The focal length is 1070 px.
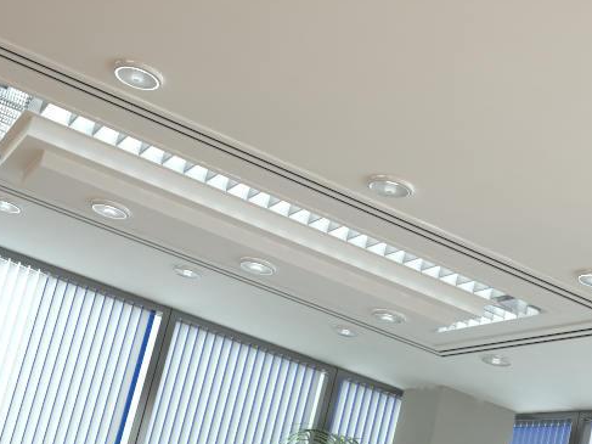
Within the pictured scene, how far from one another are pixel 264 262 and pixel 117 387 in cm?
278

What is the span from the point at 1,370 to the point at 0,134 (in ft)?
8.94

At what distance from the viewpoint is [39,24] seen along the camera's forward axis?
4574 mm

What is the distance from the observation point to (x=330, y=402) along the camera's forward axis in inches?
364

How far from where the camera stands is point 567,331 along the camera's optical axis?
6.77m

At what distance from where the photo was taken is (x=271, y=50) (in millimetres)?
4316

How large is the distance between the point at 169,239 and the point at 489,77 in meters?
2.71

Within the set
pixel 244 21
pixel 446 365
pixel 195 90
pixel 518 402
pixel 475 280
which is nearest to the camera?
pixel 244 21

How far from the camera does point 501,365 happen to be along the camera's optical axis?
7875mm

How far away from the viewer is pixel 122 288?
8.54 metres

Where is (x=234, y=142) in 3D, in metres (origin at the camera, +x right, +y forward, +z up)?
(-0.30, 5.22, 0.37)

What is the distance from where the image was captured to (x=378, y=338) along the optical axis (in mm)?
8100

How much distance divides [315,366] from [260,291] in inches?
72.7

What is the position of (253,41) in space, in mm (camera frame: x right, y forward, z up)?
(-168, 4290, 686)

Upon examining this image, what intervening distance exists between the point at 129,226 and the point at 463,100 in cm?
259

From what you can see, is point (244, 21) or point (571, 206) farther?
point (571, 206)

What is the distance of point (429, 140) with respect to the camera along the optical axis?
4.73 m

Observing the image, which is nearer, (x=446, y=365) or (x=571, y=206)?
(x=571, y=206)

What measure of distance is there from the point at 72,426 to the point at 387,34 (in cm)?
524

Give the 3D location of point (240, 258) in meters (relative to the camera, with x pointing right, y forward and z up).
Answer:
(-0.33, 6.36, -0.22)

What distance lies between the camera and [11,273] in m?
8.29

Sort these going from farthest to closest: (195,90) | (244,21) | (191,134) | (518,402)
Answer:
(518,402) → (191,134) → (195,90) → (244,21)
